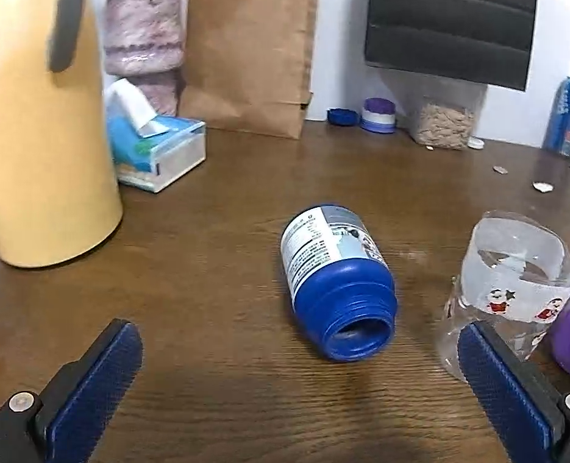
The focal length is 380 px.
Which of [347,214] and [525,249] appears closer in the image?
[525,249]

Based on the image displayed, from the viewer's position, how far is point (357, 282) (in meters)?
0.197

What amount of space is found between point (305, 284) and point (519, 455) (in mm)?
154

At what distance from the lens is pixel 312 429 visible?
182mm

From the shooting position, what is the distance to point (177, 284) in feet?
0.890

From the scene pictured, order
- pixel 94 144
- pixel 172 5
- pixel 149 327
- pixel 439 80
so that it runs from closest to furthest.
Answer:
pixel 149 327, pixel 94 144, pixel 172 5, pixel 439 80

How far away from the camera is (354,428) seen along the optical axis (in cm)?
18.2

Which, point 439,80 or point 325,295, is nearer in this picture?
point 325,295

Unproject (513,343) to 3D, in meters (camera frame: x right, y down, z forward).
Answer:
(0.123, 0.063, 0.171)

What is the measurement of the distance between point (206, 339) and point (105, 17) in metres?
0.504

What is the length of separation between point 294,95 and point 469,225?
307 millimetres

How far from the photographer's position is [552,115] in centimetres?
59.5

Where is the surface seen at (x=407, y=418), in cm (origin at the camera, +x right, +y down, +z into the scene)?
(6.8, 10.7, 18.6)

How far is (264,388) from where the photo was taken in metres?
0.203

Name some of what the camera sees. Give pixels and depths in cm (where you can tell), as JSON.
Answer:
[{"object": "blue-capped bottle", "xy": [338, 289], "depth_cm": 19.7}, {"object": "yellow jug", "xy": [33, 100], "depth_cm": 20.6}, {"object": "clear plastic cup", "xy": [509, 295]}]

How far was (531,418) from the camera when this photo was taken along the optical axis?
0.061 m

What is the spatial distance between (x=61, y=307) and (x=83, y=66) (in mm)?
179

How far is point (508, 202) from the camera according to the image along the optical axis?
1.346ft
